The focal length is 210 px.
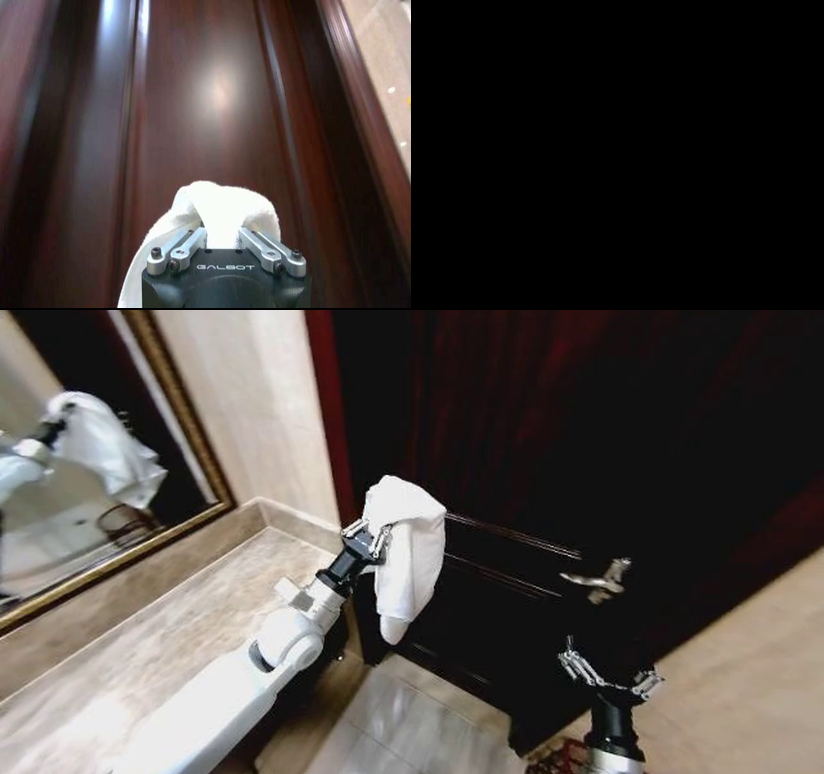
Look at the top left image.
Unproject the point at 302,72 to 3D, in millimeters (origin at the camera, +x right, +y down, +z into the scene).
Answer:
(293, -194, 658)

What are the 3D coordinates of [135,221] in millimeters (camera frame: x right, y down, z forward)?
(-141, 95, 401)

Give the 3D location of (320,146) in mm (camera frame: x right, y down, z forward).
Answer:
(308, -17, 581)

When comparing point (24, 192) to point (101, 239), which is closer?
point (24, 192)

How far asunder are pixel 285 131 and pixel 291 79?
0.500ft

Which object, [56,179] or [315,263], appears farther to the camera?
[315,263]

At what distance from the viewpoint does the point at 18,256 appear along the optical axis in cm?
29.2

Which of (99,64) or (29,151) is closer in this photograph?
(29,151)

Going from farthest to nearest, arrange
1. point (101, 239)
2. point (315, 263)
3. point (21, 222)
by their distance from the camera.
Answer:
point (315, 263) > point (101, 239) > point (21, 222)

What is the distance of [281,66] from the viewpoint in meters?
0.658

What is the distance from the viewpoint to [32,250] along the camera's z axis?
31.7cm

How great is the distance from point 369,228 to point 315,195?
119mm

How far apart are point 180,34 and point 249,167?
34.4cm

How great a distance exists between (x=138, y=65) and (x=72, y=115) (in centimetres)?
17.9

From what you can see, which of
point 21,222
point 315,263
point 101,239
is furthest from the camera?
point 315,263

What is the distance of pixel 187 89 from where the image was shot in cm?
54.1

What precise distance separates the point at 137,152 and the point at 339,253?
0.487 m

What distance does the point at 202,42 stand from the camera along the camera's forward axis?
61.2 cm

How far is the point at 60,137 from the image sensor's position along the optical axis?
40.0 centimetres

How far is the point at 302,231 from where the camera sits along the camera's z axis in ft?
1.582

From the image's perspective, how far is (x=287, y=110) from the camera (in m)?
0.600

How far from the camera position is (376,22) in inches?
28.64

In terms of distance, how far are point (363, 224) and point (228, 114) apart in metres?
0.365
